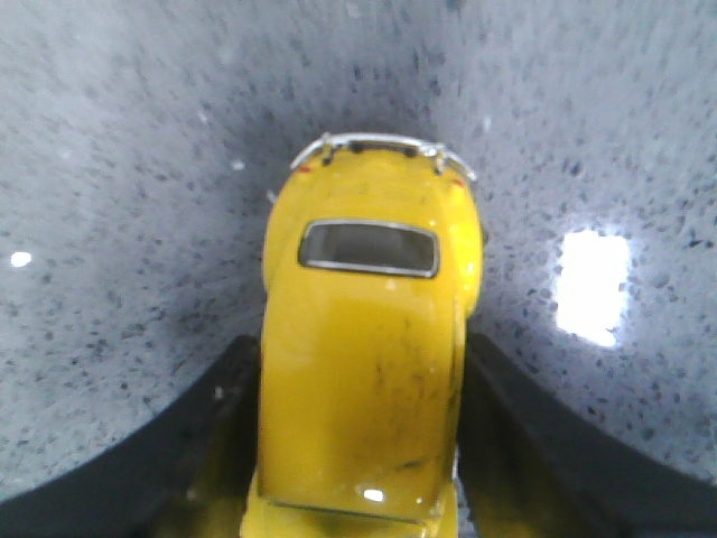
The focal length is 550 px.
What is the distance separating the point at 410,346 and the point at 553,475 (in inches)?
1.23

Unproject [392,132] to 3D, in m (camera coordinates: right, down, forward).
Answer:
(0.008, -0.026, 0.126)

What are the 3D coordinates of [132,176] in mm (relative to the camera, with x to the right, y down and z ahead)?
(-56, -17, 137)

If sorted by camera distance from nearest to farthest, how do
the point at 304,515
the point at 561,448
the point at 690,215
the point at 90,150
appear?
the point at 561,448 < the point at 304,515 < the point at 690,215 < the point at 90,150

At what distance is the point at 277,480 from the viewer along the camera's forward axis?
94mm

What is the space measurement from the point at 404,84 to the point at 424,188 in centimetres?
3.2

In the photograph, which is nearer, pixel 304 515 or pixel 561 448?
pixel 561 448

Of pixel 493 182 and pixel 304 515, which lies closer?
pixel 304 515

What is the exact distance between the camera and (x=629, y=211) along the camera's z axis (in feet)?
0.390

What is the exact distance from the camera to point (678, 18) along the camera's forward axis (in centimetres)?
11.5

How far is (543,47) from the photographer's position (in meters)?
0.120

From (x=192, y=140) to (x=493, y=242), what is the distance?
75 mm

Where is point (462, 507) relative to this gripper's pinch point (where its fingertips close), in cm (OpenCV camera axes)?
(2.4, 2.6, 1.0)

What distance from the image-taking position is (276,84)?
130mm

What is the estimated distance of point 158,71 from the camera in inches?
5.29

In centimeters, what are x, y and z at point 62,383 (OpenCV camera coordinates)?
(-7.6, 3.5, 14.3)

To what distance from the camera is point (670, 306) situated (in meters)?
0.119

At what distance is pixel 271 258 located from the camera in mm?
107

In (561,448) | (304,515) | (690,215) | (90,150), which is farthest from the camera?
(90,150)

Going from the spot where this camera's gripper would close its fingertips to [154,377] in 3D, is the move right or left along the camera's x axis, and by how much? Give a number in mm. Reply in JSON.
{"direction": "left", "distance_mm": 51}

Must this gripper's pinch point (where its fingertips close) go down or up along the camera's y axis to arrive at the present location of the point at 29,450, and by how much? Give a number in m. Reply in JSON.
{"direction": "down", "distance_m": 0.020}

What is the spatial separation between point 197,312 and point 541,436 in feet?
0.287

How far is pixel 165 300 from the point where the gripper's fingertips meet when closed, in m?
0.056

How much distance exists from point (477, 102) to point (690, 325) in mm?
66

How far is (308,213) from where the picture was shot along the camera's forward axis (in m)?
0.103

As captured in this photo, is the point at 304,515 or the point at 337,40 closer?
the point at 304,515
